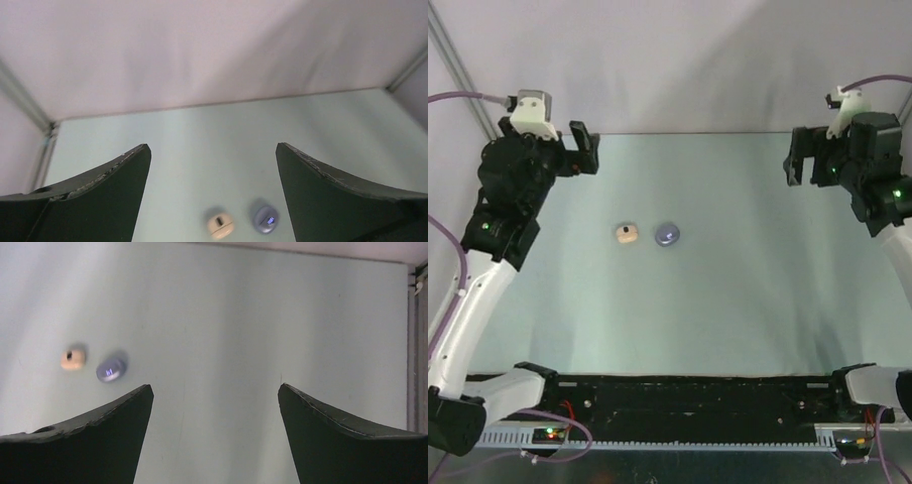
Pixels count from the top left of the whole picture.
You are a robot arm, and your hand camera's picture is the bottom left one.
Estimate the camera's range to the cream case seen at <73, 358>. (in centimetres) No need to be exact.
48 centimetres.
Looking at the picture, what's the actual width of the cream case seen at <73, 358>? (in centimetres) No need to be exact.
5 centimetres.
